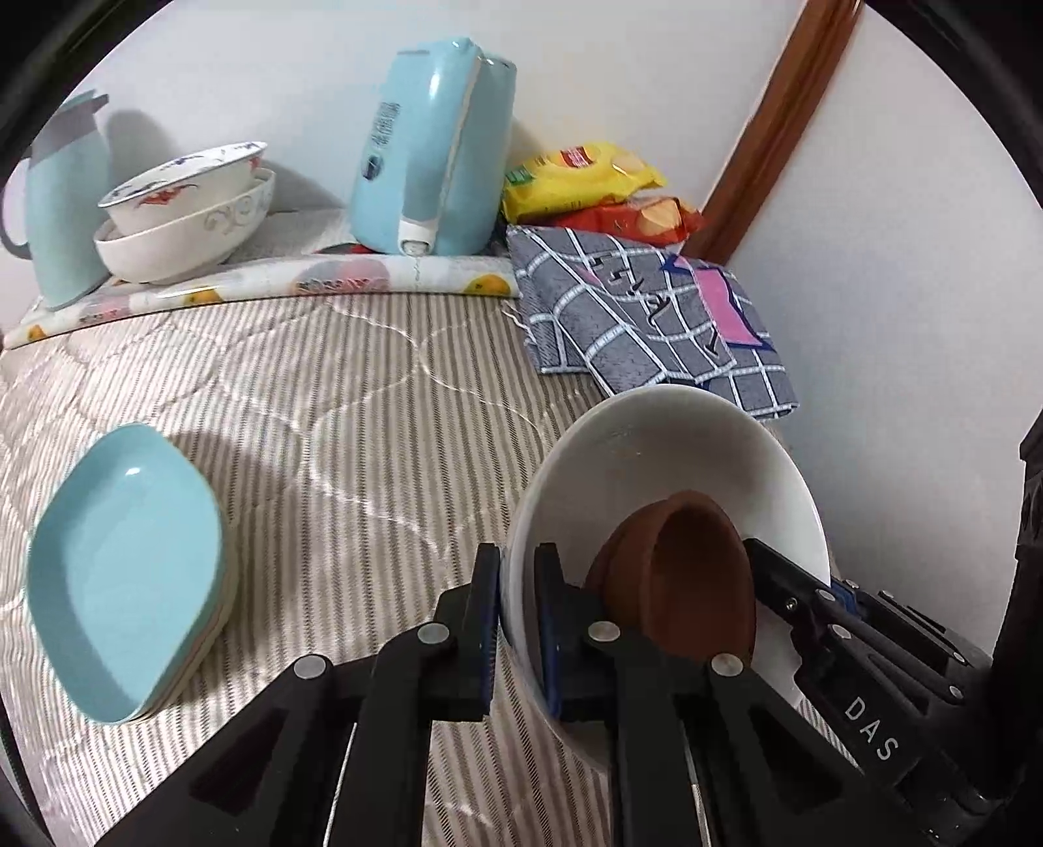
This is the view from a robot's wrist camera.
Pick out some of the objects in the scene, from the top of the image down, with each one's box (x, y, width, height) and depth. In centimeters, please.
- light blue electric kettle: [350, 38, 166, 218], 22.2 cm
- yellow snack bag: [502, 142, 164, 81], 33.6 cm
- red snack bag: [540, 196, 164, 52], 31.4 cm
- gray plaid cloth: [507, 227, 290, 191], 29.2 cm
- brown cup: [585, 491, 171, 173], 12.3 cm

